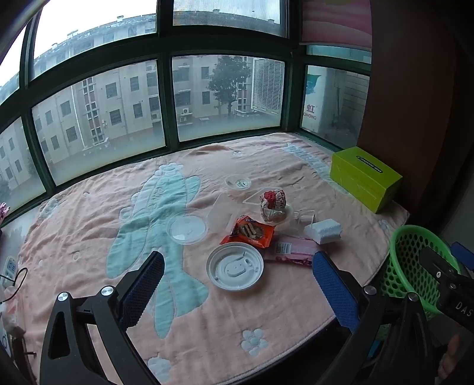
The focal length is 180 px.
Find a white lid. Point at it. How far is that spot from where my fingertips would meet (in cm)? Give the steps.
Where the fingertips would meet: pixel (236, 249), depth ≈ 13.1 cm
White lid: pixel (234, 265), depth ≈ 30.1 cm
Ahead = object depth − fingertip depth = 30.1 − 13.1 = 17.0 cm
Right of the fingertips ≈ -0.3 cm
Down from the fingertips ≈ 7.5 cm
Total distance = √(ahead² + right² + down²) = √(17.0² + (-0.3)² + 7.5²) = 18.6 cm
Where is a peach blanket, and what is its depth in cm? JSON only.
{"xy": [209, 334], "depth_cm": 20.9}
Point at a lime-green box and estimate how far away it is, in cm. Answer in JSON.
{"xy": [367, 178], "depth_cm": 39.3}
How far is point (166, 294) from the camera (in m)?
0.26
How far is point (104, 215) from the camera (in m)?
0.40
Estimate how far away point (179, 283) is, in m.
0.28
